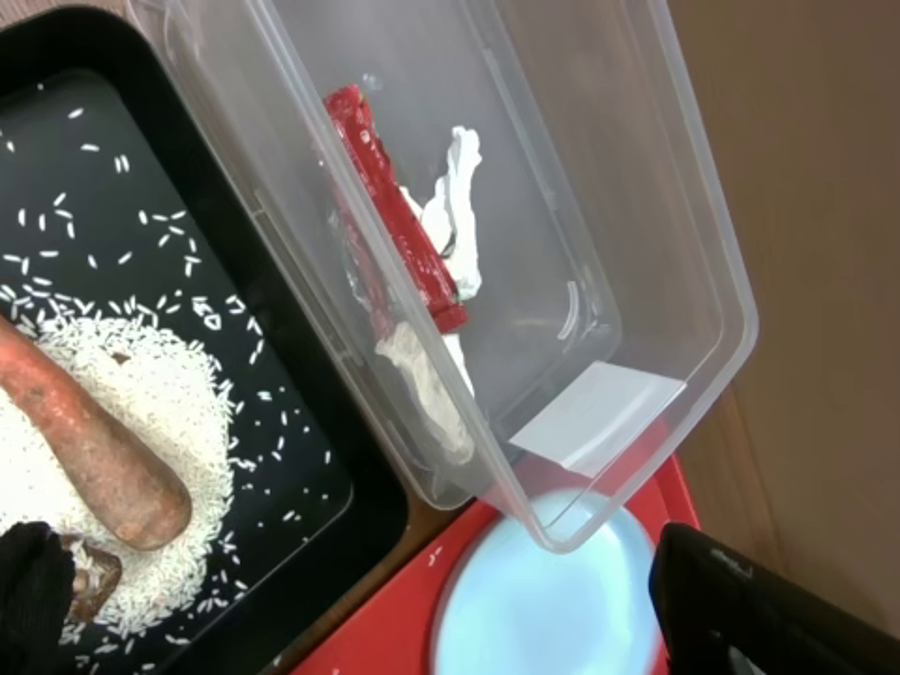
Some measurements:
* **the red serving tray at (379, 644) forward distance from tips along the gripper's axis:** 16.4cm.
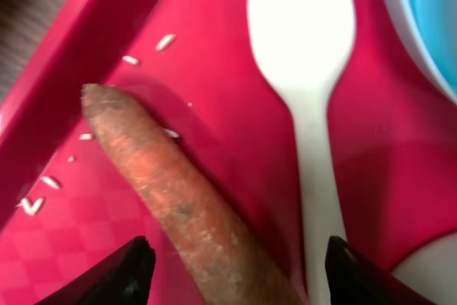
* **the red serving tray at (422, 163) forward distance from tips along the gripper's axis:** 3.1cm.
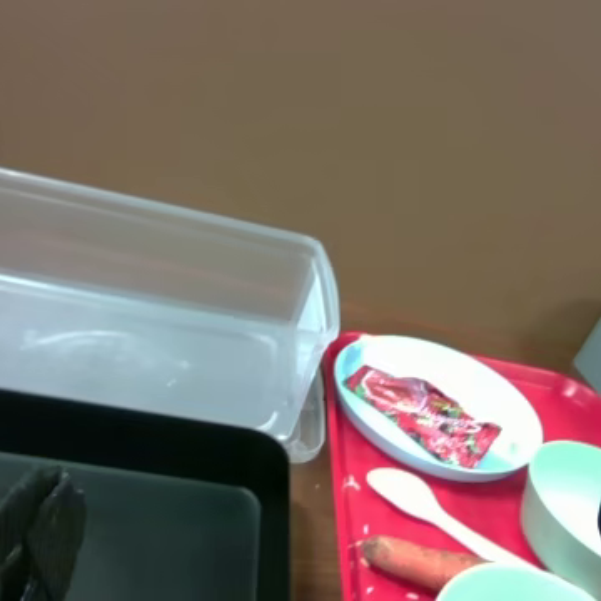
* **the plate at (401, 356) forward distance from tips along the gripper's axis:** 37.6cm.
